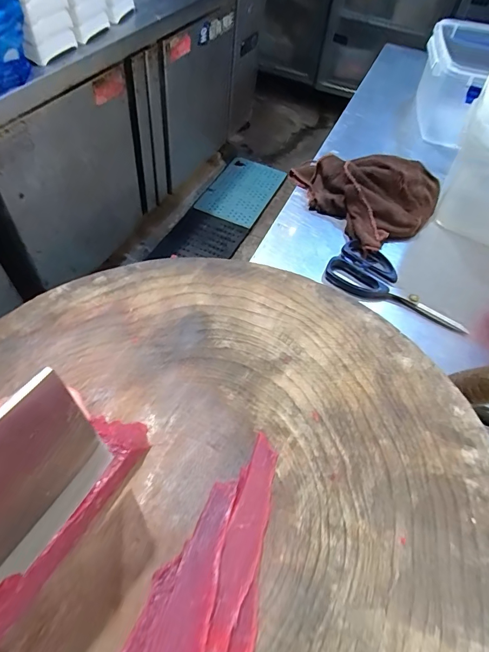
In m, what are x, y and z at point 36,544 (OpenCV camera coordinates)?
(-0.101, 0.106, 0.186)

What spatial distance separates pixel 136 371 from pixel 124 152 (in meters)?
1.078

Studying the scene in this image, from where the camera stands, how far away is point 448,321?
17.85 inches

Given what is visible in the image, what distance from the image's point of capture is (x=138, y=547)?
0.218m

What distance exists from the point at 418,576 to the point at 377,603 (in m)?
0.029

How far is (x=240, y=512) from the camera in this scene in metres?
0.222

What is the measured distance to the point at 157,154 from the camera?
1340 millimetres

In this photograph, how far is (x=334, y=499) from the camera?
24.1 centimetres

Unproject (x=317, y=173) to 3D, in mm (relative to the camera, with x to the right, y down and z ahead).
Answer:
(109, -229, 573)

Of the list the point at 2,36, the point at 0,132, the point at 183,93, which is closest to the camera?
the point at 2,36

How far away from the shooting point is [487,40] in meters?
0.759

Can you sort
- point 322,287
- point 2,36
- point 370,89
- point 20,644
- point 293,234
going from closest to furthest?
point 20,644 → point 322,287 → point 293,234 → point 2,36 → point 370,89

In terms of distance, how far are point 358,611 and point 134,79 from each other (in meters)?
1.268

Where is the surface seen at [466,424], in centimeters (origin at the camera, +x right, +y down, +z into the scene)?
(15.9, 7.1, 27.5)

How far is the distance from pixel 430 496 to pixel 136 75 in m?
1.235

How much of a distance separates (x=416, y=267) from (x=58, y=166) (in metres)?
0.887

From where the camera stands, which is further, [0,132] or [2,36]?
[0,132]

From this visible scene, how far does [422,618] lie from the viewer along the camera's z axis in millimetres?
207

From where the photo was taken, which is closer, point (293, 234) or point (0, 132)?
point (293, 234)

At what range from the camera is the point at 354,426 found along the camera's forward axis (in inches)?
10.66

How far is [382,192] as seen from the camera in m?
0.534

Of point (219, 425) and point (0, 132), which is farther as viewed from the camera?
point (0, 132)
